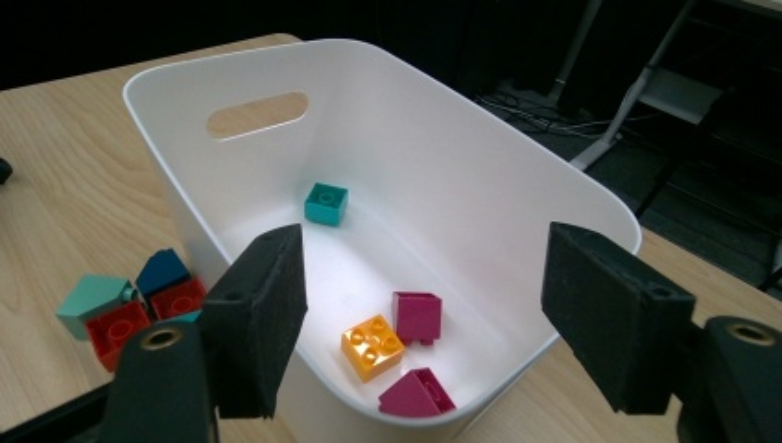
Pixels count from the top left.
The width across the orange brick near (375, 349) works out to 4 cm.
The teal brick near (327, 205) is approximately 3 cm in width.
Depth-wise, of the orange brick near (375, 349) and the teal brick near (327, 205), the nearer is the orange brick.
The distance from the teal brick near (327, 205) to the bin near (434, 139) is 11 cm.
In camera coordinates, the bin near (434, 139) has a depth of 30 cm.
